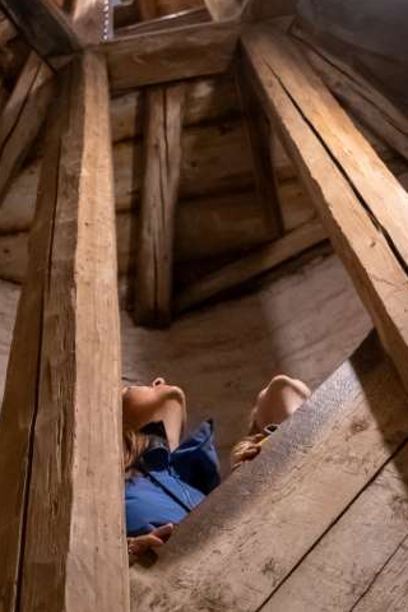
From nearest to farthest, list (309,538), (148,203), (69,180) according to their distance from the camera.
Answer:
(309,538), (69,180), (148,203)

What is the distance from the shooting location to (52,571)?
4.15ft

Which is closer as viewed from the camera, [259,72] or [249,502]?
[249,502]

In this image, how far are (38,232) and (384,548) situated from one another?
1.34 metres

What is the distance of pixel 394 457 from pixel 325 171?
3.45ft

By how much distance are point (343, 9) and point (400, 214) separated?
235 centimetres

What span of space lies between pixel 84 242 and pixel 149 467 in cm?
74

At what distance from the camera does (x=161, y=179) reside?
4.01 m

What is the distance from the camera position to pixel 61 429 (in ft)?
5.05

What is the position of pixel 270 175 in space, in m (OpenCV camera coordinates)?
(0.34, -0.67, 4.15)

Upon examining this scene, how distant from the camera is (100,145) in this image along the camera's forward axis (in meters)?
3.00

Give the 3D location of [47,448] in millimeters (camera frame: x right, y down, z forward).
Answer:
(-281, 249, 1511)

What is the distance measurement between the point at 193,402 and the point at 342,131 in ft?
4.78

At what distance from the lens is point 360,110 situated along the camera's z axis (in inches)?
148

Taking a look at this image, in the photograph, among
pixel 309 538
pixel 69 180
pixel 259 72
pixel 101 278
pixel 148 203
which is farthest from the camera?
pixel 148 203

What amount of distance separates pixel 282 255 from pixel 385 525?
8.10ft

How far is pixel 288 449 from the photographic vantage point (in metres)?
1.91

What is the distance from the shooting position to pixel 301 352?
3.58m

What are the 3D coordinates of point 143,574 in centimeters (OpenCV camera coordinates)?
(-12, 51, 167)

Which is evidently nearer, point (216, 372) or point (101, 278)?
point (101, 278)

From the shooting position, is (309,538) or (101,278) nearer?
(309,538)

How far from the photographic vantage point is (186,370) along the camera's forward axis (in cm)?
387

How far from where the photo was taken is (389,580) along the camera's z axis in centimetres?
163
